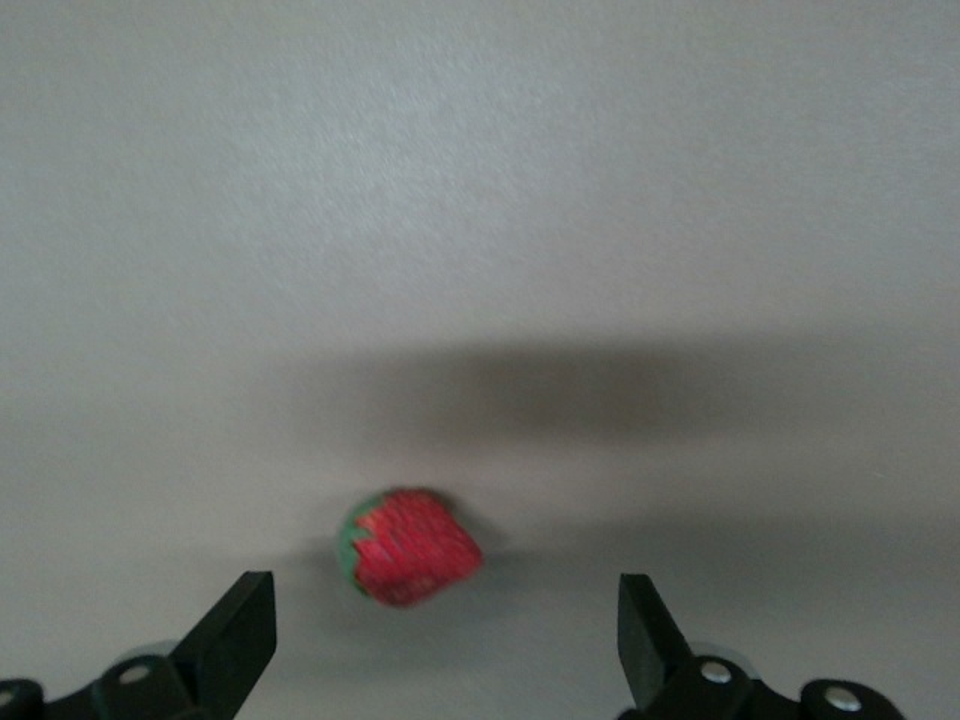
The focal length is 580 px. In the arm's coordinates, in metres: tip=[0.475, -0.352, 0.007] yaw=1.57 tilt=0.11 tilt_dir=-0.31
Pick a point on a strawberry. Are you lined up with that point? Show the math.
Strawberry: at (405, 548)
Where the gripper would land: (448, 586)
Gap right in the image ≈ -0.011 m
Gap up in the image ≈ 0.014 m
Image right, in the arm's axes = (cos(yaw), sin(yaw)) = (cos(1.57), sin(1.57)) = (0.001, 1.000)
Image up, in the arm's axes = (-sin(yaw), cos(yaw)) = (-1.000, 0.001)
Move = gap right × image right + gap up × image up = -0.011 × (0.001, 1.000) + 0.014 × (-1.000, 0.001) = (-0.014, -0.011) m
Target = tip + move = (0.475, -0.352) + (-0.014, -0.011) = (0.461, -0.363) m
Distance to move = √((-0.014)² + (-0.011)²) = 0.018 m
Lined up (within 0.02 m)? 0.018 < 0.02, so yes
